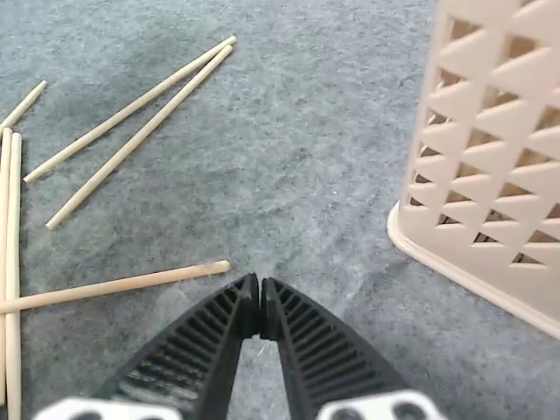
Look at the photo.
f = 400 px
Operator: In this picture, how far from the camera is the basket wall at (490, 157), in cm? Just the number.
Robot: 12.8
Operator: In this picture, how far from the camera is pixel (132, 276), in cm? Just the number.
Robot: 20.1
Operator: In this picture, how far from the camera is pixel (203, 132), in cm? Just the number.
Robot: 25.2
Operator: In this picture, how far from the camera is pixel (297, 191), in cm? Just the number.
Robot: 21.7
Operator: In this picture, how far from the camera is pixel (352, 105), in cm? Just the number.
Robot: 25.0
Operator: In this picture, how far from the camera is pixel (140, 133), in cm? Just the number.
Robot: 25.6
